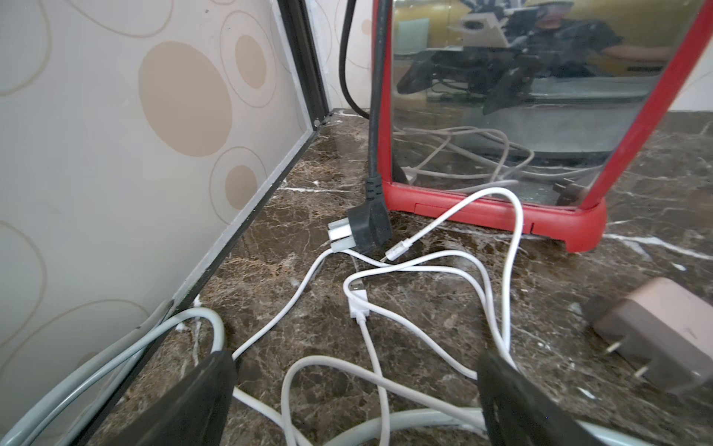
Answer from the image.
Q1. Does the direction the gripper faces take it within 2.9 cm of the loose black plug at 371,227?
A1. yep

Q2. Still short of the loose black plug at 371,227 after the jaws advance 20 cm straight ahead?
A2. nope

